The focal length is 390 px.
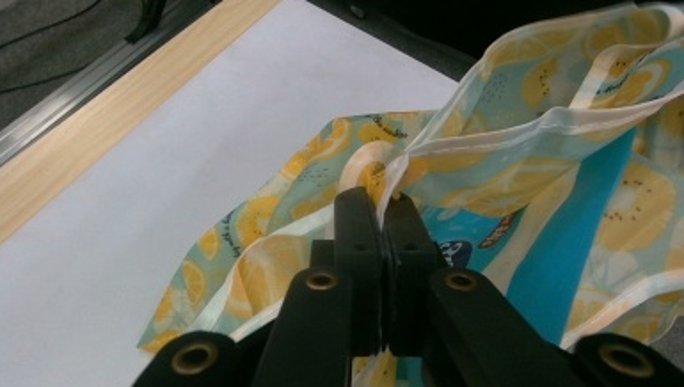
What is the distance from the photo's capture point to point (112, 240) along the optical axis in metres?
0.313

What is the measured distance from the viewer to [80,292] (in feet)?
0.957

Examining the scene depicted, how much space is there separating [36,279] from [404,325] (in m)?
0.329

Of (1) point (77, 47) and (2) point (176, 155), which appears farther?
(1) point (77, 47)

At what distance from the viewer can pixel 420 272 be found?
0.078m

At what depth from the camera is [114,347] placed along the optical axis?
279 millimetres

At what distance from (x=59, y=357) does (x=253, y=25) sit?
0.378 metres

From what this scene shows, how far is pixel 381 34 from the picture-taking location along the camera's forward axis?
1359 mm

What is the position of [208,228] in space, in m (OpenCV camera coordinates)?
(-0.116, 0.030, 0.332)

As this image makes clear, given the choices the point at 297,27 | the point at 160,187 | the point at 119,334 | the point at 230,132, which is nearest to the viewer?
the point at 119,334

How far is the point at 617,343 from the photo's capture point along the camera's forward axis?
0.058 metres

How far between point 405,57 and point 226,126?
0.762 feet

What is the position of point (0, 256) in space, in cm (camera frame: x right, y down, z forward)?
(-26.9, 5.0, 29.3)

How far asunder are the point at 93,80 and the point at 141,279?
105.6 cm

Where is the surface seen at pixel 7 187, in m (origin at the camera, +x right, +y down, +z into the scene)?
(-0.292, -0.005, 0.325)

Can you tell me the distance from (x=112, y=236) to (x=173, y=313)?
0.311 ft

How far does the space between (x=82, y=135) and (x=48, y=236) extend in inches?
4.19

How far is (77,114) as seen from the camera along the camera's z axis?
1.219 feet

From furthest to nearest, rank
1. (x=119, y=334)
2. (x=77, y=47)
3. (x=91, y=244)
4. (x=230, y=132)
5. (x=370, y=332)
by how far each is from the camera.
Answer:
(x=77, y=47)
(x=230, y=132)
(x=91, y=244)
(x=119, y=334)
(x=370, y=332)

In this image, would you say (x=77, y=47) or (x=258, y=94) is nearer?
(x=258, y=94)

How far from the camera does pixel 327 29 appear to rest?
0.466 metres

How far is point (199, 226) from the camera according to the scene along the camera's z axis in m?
0.331

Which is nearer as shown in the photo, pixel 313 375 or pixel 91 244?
pixel 313 375
